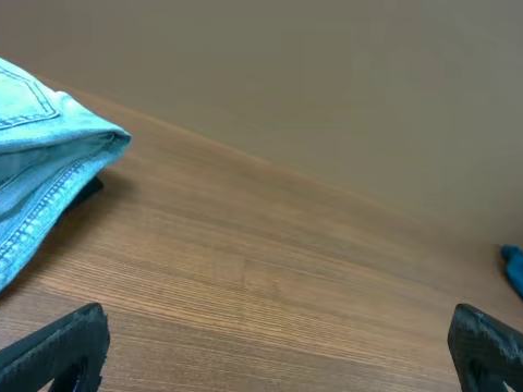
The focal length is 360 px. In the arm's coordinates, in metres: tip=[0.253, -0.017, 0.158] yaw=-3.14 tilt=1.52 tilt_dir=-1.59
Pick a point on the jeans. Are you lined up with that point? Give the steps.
Jeans: pixel (23, 145)
Spot straight below the gripper: below the image
Gap right in the image ≈ -0.168 m
Gap up in the image ≈ 0.181 m
Image right, in the arm's axes = (cos(yaw), sin(yaw)) = (cos(-3.14), sin(-3.14)) = (-1.000, -0.002)
Image up, in the arm's axes = (-sin(yaw), cos(yaw)) = (0.002, -1.000)
Move = gap right * image right + gap up * image up = -0.168 * (-1.000, -0.002) + 0.181 * (0.002, -1.000) = (0.168, -0.181) m
Target = tip + move = (0.253, -0.017) + (0.168, -0.181) = (0.421, -0.198) m
Distance to move = sqrt(0.168^2 + (-0.181)^2) = 0.247 m
Lined up (within 0.02 m)? 0.247 >= 0.02, so no
